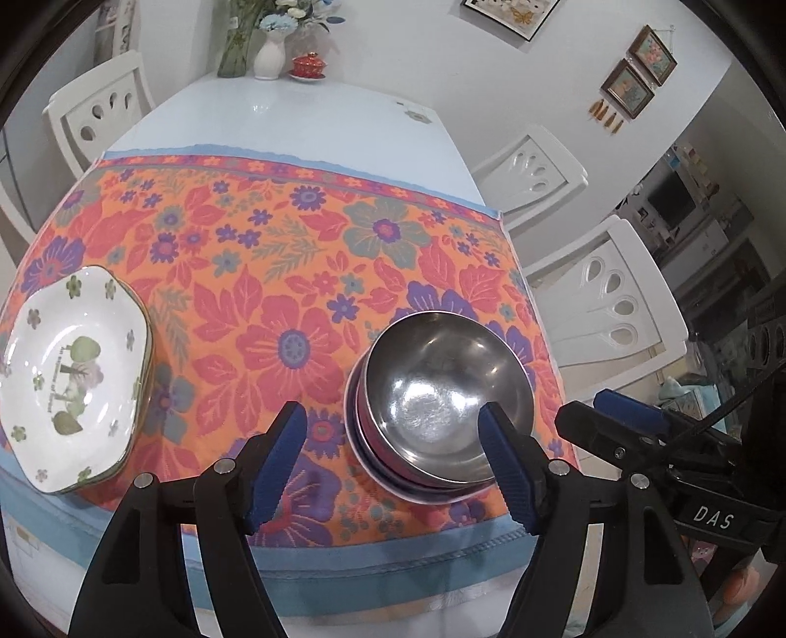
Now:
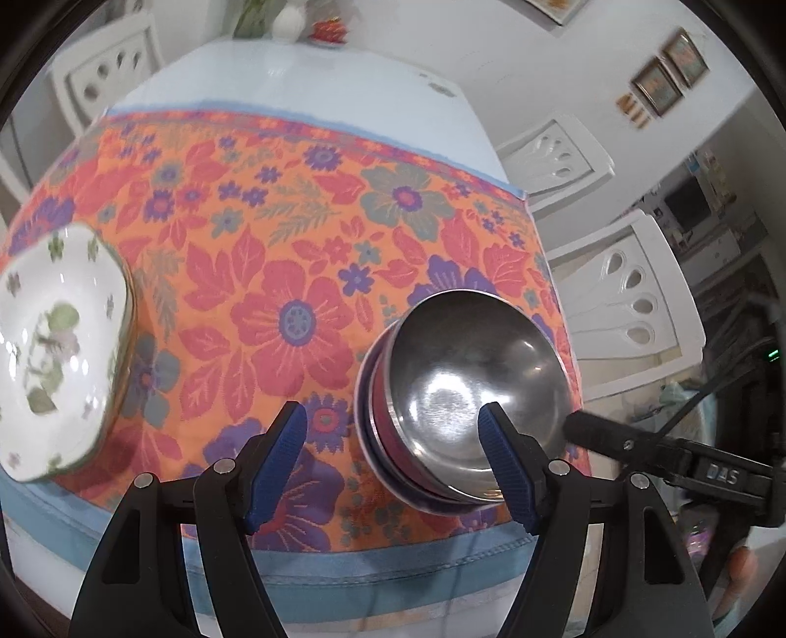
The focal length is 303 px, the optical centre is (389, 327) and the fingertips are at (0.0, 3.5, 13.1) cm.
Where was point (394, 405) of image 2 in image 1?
[375, 412]
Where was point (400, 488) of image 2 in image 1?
[391, 484]
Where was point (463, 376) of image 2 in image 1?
[435, 385]
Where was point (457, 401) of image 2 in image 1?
[432, 406]
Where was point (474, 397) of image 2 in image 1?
[447, 402]
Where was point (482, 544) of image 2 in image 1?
[473, 538]
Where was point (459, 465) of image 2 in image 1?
[439, 460]
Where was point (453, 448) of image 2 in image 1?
[432, 446]
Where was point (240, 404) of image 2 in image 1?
[248, 420]
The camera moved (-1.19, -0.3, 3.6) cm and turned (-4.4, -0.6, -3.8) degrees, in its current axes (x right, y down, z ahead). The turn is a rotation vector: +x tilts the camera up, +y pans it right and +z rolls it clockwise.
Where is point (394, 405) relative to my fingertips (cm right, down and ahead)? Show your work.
Same point in image 1: (375, 412)
Lens distortion: small
Corrected for the turn = (375, 412) rotated by (4.4, 0.6, 3.8) degrees = (374, 386)
Parallax in x = 374 − 394 = -20 px
Pixels from centre = 374 − 389 = -15 px
Depth = (focal length × move right − pixels from centre × move ahead) ÷ parallax = (303 × (-1.19) − (-15) × 3.6) ÷ (-20) = (-360.57 − (-54)) ÷ (-20) = -306.57 ÷ (-20) = 15.3 cm
Right of the camera = (x − centre x) × depth ÷ focal length = (394 − 389) × 15.3 ÷ 303 = 0.3 cm
Down from the camera = (y − centre y) × depth ÷ focal length = (405 − 327) × 15.3 ÷ 303 = 3.9 cm
Offset = (right, down, depth) − fingertips = (0.3, 3.9, 15.3) − (0.0, 3.5, 13.1) = (0.3, 0.4, 2.2) cm
Is that point where the fingertips would close? no
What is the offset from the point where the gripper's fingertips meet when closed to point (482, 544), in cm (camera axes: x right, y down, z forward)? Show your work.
Same point in image 1: (473, 538)
Lens distortion: too large to triangulate
Depth ≈ 20.1 cm
Right of the camera ≈ 7.9 cm
Down from the camera ≈ 18.6 cm
Offset = (right, down, depth) − fingertips = (7.9, 18.6, 20.1) − (0.0, 3.5, 13.1) = (7.9, 15.1, 7.0) cm
Is that point where the fingertips would close? no
